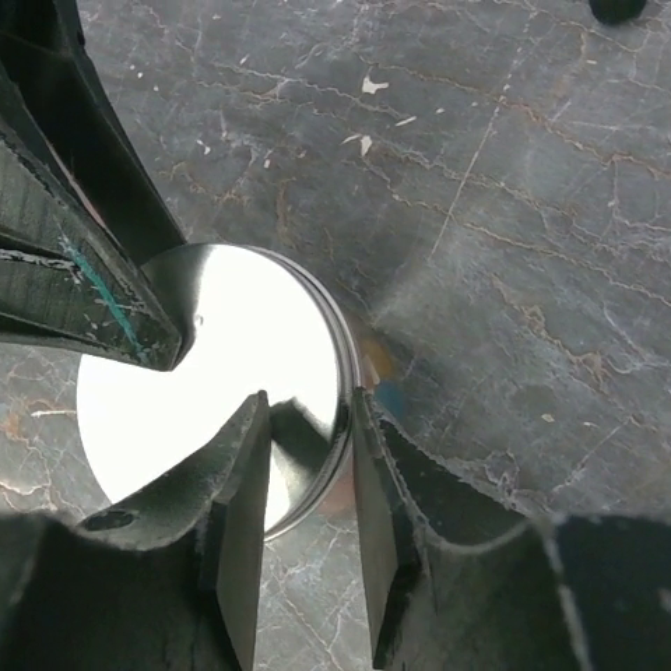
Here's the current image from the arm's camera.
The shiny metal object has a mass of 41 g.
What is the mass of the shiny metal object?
The shiny metal object has a mass of 41 g.
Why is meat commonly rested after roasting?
Resting allows the juices to redistribute, so that less liquid is lost when the meat is carved.
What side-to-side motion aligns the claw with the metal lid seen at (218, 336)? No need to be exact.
1 inch to the left
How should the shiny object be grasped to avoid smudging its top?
It should be held gently by its outer rim, without touching the flat top.
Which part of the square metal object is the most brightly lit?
The metal object is round rather than square, and most of its flat top is brightly lit.
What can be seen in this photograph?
A circular metal lid, dark gripper parts and a grey veined surface.
